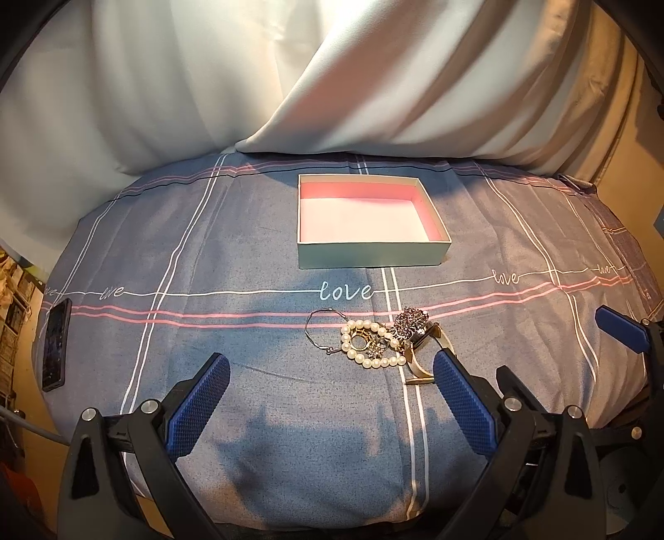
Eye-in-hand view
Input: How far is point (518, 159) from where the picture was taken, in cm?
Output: Roughly 49.2 centimetres.
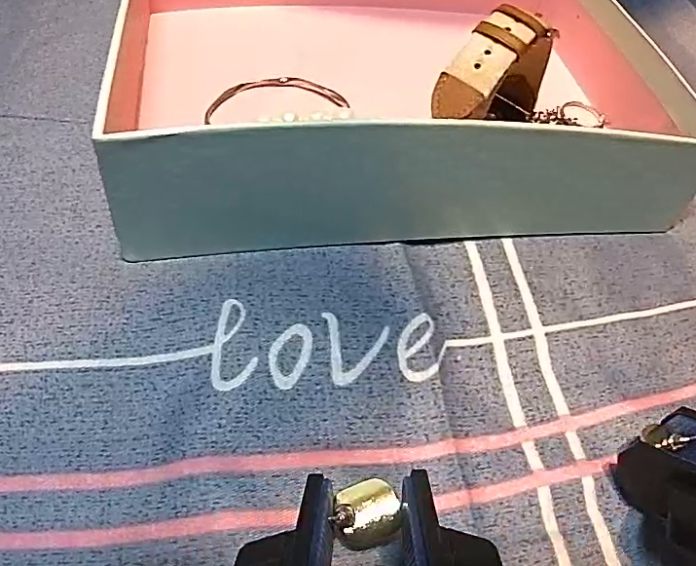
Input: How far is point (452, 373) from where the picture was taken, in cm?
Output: Roughly 16.2 centimetres.
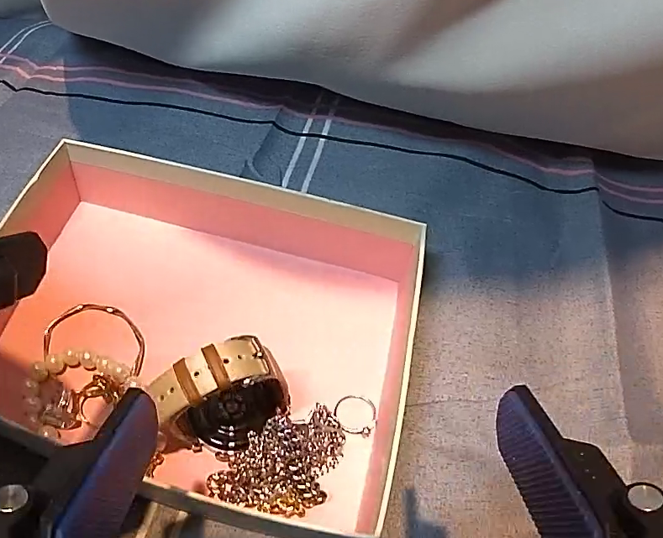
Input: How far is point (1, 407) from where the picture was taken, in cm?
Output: Roughly 20.5 centimetres.
